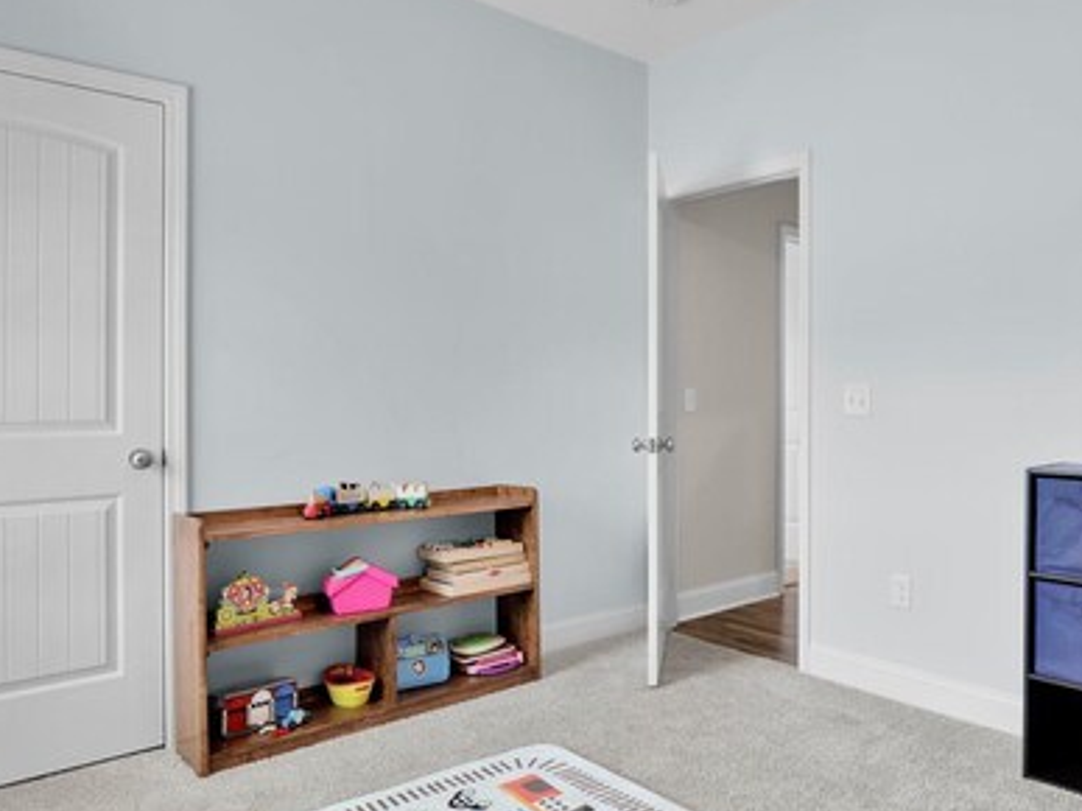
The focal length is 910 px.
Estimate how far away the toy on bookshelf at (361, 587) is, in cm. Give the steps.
Edges: (322, 586), (398, 586)
True span ≈ 25.0 cm
Span in the image = 398 − 322 = 76 px
Distance = focal length × true span ÷ span in the image = 910 × 25.0 ÷ 76 = 299.3 cm
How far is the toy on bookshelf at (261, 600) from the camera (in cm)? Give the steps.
Edges: (213, 609), (298, 589)
True span ≈ 27.1 cm
Span in the image = √((298 − 213)² + (609 − 589)²) = 87 px
Distance = focal length × true span ÷ span in the image = 910 × 27.1 ÷ 87 = 283.5 cm
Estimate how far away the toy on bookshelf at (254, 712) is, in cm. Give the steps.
Edges: (214, 715), (301, 702)
True span ≈ 27.5 cm
Span in the image = √((301 − 214)² + (715 − 702)²) = 88 px
Distance = focal length × true span ÷ span in the image = 910 × 27.5 ÷ 88 = 284.4 cm
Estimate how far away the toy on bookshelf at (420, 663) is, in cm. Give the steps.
Edges: (424, 634), (424, 689)
True span ≈ 19.7 cm
Span in the image = 689 − 634 = 55 px
Distance = focal length × true span ÷ span in the image = 910 × 19.7 ÷ 55 = 325.9 cm
